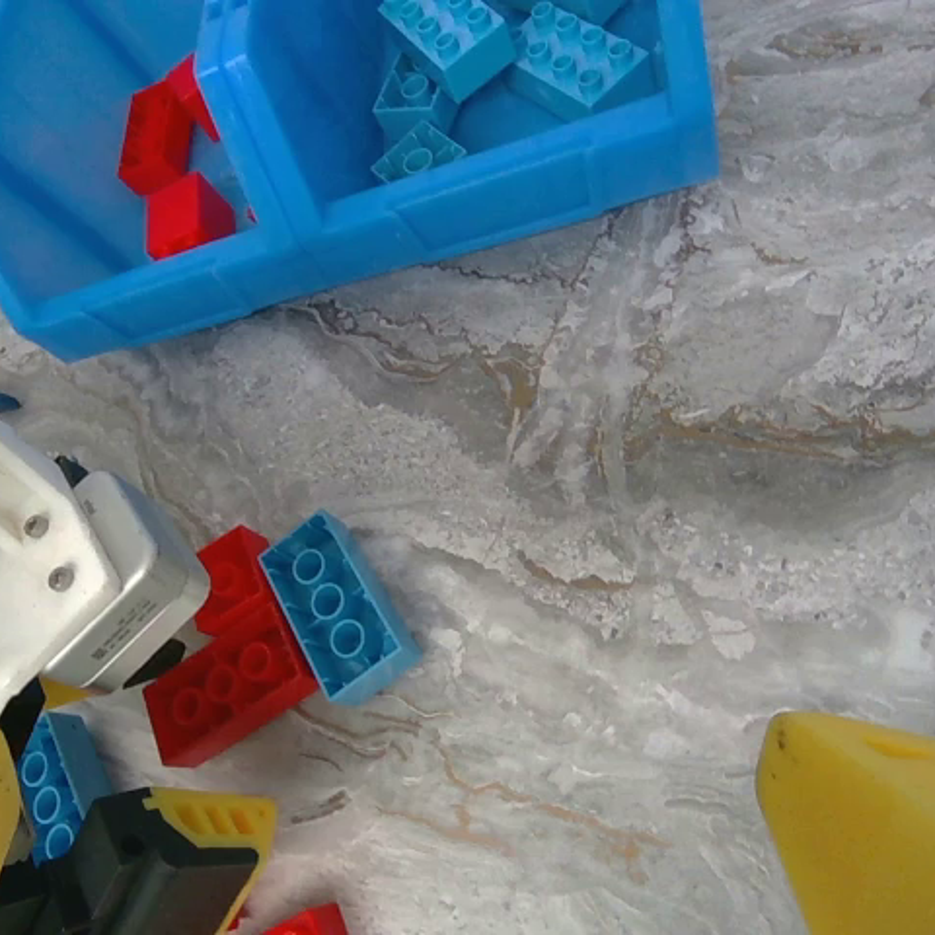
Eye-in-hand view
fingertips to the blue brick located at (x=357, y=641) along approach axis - 14.8 centimetres
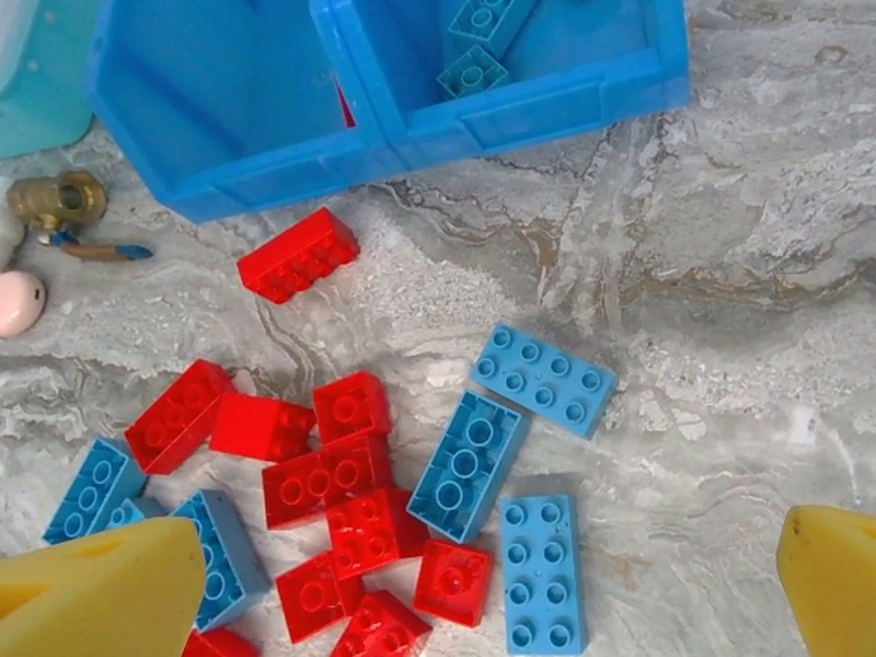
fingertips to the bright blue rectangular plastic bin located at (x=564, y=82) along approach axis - 23.5 centimetres
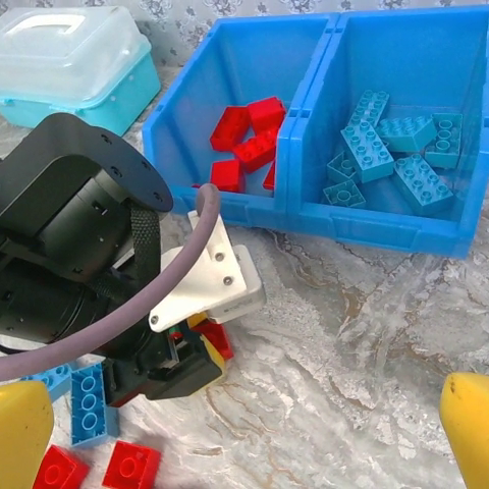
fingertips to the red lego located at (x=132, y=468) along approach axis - 13.0 centimetres
